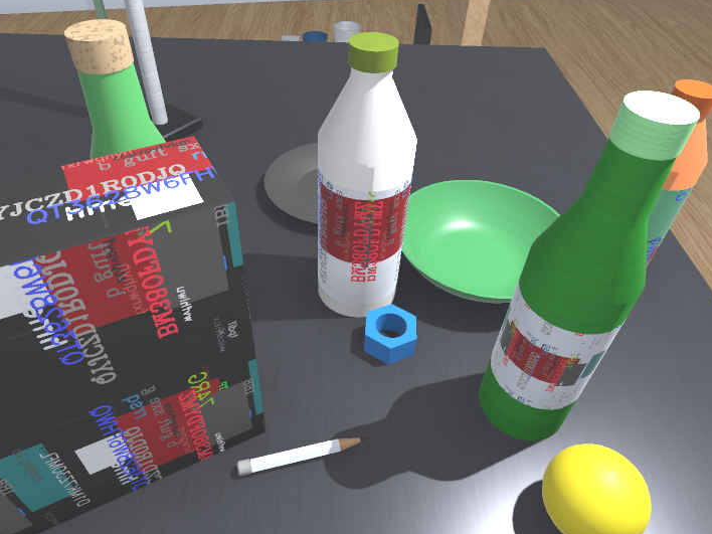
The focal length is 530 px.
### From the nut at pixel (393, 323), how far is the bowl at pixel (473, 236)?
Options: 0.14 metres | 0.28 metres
0.14 metres

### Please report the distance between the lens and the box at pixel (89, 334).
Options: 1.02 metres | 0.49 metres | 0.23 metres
0.23 metres

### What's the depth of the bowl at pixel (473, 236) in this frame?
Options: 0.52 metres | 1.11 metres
0.52 metres

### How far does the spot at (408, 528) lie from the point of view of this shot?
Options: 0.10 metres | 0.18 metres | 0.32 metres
0.32 metres

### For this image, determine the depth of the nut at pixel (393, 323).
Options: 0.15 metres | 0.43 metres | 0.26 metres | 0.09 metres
0.43 metres

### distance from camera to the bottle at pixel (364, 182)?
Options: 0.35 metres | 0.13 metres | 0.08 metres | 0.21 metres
0.35 metres

